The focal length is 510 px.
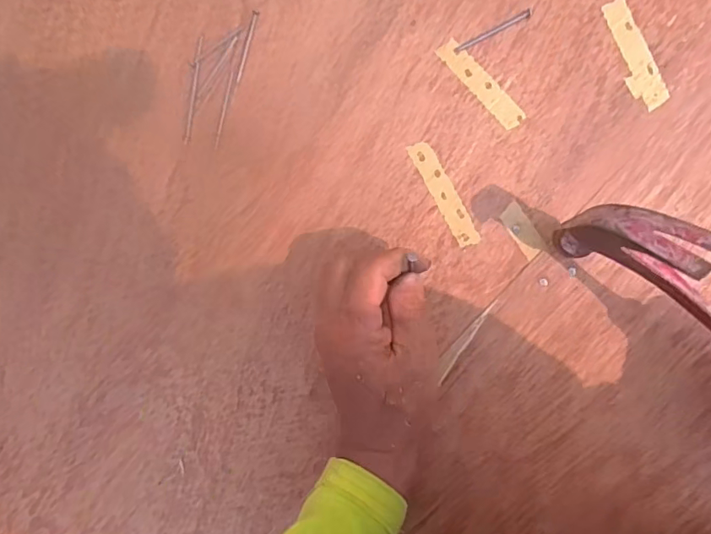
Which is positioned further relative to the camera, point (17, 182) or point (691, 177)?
point (17, 182)

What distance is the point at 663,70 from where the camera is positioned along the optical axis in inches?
13.34

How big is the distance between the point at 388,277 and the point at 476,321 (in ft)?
0.314

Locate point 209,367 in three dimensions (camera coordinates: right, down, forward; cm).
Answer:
(-11.3, 7.8, 39.4)

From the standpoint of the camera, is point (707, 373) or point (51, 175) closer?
point (707, 373)

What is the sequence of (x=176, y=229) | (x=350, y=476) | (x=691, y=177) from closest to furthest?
(x=350, y=476)
(x=691, y=177)
(x=176, y=229)

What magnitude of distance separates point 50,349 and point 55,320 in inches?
0.96

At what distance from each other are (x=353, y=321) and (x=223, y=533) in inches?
9.31

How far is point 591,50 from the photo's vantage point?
1.126ft

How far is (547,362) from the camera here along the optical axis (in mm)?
359

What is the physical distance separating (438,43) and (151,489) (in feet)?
1.325

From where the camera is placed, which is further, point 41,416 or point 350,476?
point 41,416

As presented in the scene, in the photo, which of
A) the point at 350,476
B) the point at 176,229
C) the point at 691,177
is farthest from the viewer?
the point at 176,229

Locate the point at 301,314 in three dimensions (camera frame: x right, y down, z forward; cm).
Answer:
(-4.1, 3.6, 38.3)

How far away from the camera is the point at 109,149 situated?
0.393 metres

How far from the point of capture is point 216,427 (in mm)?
397

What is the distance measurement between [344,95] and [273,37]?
6.7cm

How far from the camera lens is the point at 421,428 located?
372 mm

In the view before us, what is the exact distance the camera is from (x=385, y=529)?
28.4cm

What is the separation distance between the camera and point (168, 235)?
1.280 ft

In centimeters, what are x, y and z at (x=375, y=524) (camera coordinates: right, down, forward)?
(1.1, 14.3, 28.3)

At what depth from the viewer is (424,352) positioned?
30.1 centimetres

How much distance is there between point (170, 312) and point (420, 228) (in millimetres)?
202
